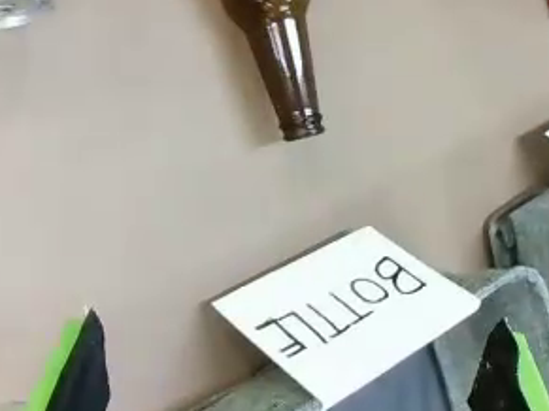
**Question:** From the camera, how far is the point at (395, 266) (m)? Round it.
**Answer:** 0.44 meters.

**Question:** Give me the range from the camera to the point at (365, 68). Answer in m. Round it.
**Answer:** 0.52 meters.

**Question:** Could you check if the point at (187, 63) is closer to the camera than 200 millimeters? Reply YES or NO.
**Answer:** NO.

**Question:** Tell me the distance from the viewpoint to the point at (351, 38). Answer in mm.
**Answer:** 511 millimeters.

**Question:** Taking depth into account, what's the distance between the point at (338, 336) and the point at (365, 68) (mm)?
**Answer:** 222 millimeters.

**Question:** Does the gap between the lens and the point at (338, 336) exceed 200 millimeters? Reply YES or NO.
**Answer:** YES.

